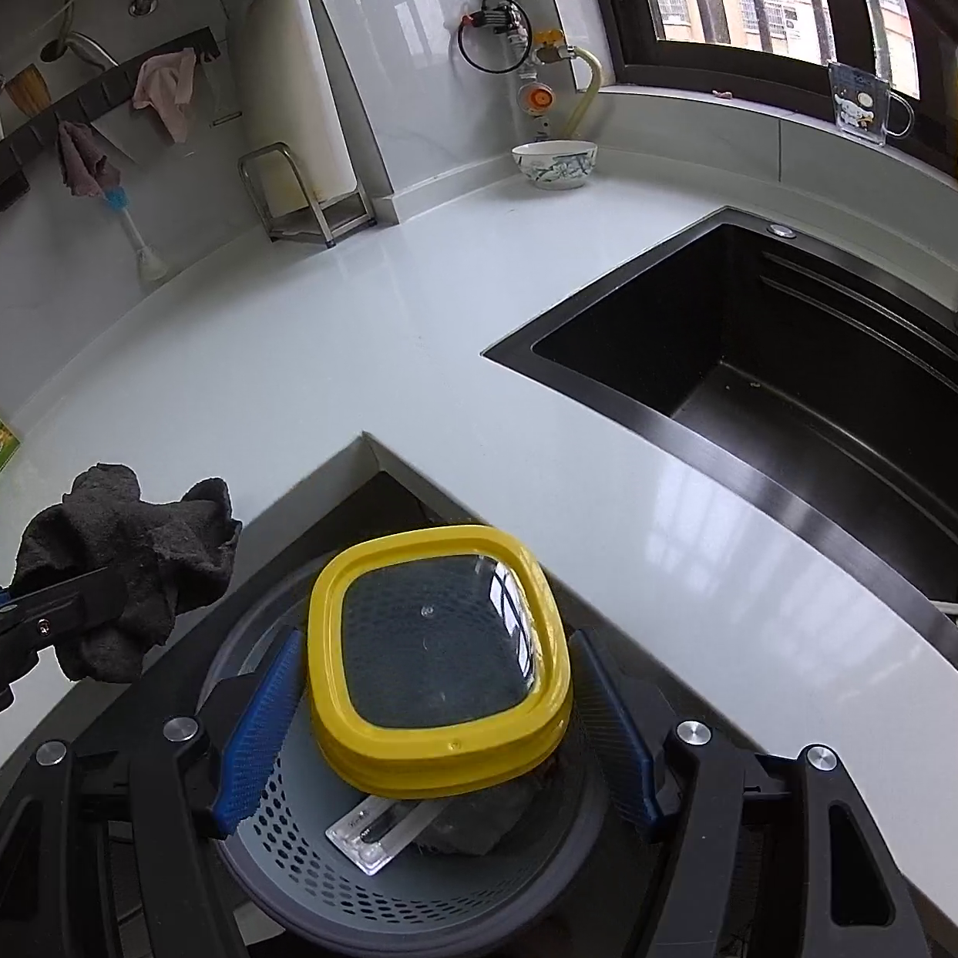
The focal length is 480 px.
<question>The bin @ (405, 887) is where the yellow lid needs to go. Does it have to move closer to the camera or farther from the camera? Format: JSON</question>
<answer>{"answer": "farther"}</answer>
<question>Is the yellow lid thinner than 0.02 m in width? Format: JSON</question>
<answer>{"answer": false}</answer>
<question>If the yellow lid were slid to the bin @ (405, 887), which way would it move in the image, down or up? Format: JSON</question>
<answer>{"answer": "down"}</answer>
